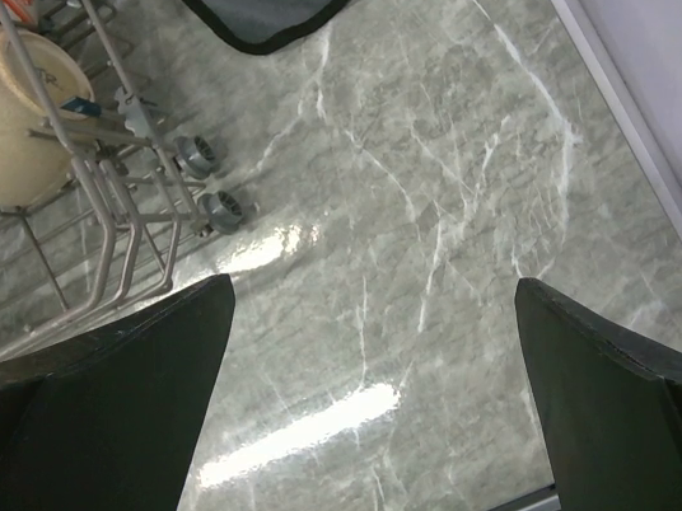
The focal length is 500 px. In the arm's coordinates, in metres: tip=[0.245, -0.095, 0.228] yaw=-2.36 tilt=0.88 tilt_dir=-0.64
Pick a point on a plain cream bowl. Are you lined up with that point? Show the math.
Plain cream bowl: at (18, 169)
Where the gripper would land if lowered straight down: (436, 251)
Gap right in the image ≈ -0.237 m
Gap up in the image ≈ 0.052 m
Image right, in the arm's axes = (cos(yaw), sin(yaw)) = (cos(-2.36), sin(-2.36)) = (-0.710, -0.704)
Image up, in the arm's axes = (-sin(yaw), cos(yaw)) = (0.704, -0.710)
Move = gap right × image right + gap up × image up = -0.237 × (-0.710, -0.704) + 0.052 × (0.704, -0.710) = (0.205, 0.130) m
New position = tip + move = (0.245, -0.095) + (0.205, 0.130) = (0.450, 0.035) m
Length of the move = √(0.205² + 0.130²) = 0.243 m
Lined up (within 0.02 m)? 0.243 ≥ 0.02, so no
